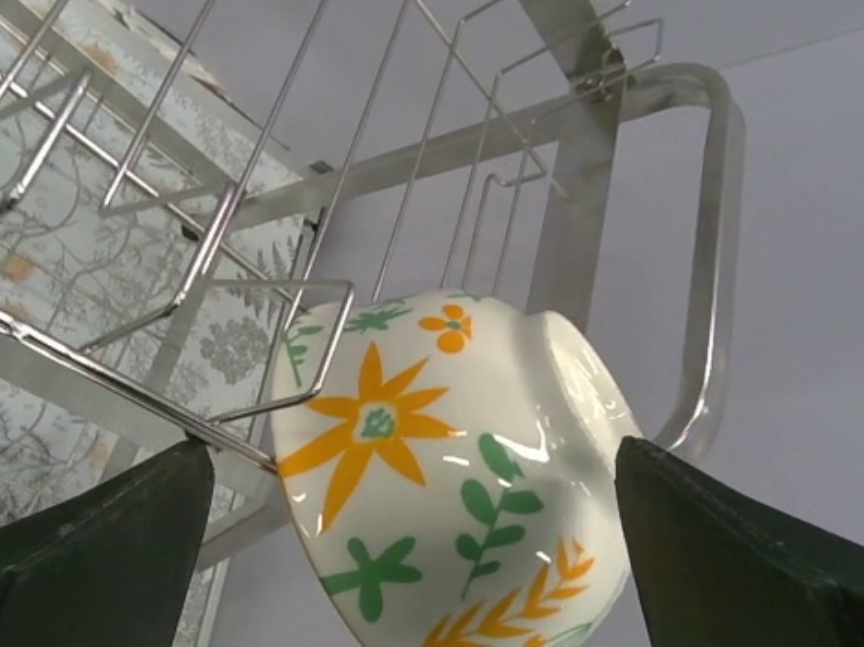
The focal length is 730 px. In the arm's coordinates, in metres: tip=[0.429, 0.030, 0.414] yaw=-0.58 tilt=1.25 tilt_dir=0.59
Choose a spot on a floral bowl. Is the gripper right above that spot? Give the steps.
Floral bowl: at (445, 506)
Where the gripper would land: (399, 450)
Gap right in the image ≈ 0.007 m
Gap up in the image ≈ -0.011 m
Image right, in the arm's axes = (cos(yaw), sin(yaw)) = (cos(-0.58), sin(-0.58)) = (0.836, -0.548)
Image up, in the arm's axes = (-sin(yaw), cos(yaw)) = (0.548, 0.836)
Move = gap right · image right + gap up · image up = 0.007 · (0.836, -0.548) + (-0.011) · (0.548, 0.836) = (0.000, -0.013) m
Goal = tip + move = (0.429, 0.030) + (0.000, -0.013) = (0.429, 0.017) m
Distance to move = √(0.000² + (-0.013)²) = 0.013 m
Lined up (within 0.02 m)? 0.013 < 0.02, so yes
